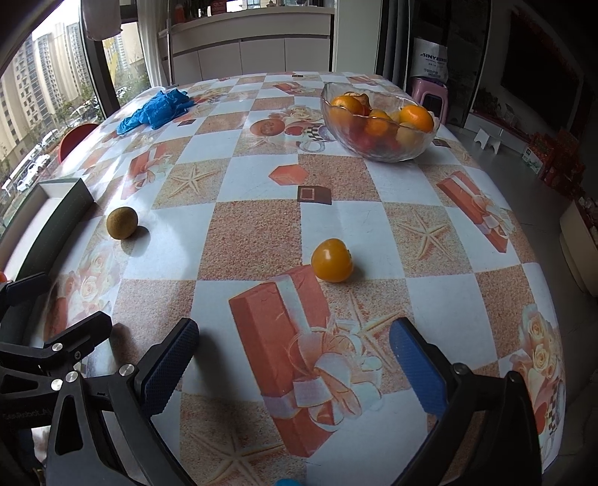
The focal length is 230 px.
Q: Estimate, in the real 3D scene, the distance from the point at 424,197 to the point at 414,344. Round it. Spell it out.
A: Fourteen centimetres
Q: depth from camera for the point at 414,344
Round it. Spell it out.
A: Eight centimetres
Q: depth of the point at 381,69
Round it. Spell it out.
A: One hundred centimetres
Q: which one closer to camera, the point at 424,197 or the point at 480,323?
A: The point at 480,323
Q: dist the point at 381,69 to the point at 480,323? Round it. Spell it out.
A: One hundred fifty-six centimetres
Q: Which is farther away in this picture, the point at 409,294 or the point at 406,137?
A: The point at 406,137
